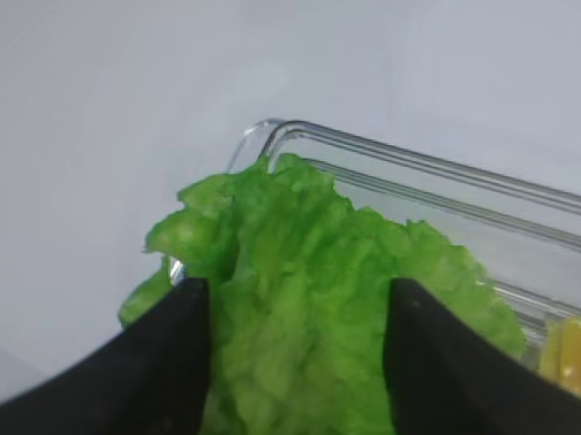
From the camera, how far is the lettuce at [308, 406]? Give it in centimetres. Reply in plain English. I'd estimate 16.5 centimetres.
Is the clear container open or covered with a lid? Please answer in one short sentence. The clear container is open.
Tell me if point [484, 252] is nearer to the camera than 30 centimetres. Yep
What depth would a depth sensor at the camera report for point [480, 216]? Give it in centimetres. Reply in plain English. Roughly 18.7 centimetres from the viewpoint.
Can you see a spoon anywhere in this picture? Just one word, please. No
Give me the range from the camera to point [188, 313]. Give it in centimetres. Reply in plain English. Point [188, 313] sits about 10.0 centimetres away.
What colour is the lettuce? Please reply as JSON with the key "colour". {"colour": "green"}
